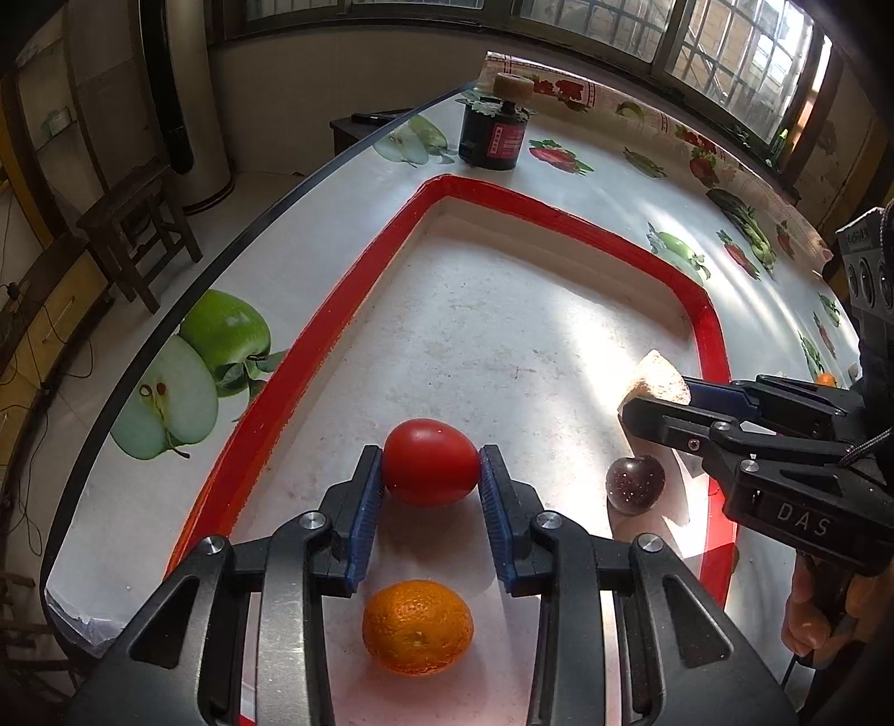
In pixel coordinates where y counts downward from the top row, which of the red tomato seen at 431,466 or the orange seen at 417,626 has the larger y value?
the orange
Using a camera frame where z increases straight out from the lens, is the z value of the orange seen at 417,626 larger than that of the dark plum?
no
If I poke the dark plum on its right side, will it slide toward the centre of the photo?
yes
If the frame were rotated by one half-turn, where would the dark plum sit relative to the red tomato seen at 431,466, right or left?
left
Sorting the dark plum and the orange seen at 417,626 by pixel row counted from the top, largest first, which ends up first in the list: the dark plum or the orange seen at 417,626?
the orange
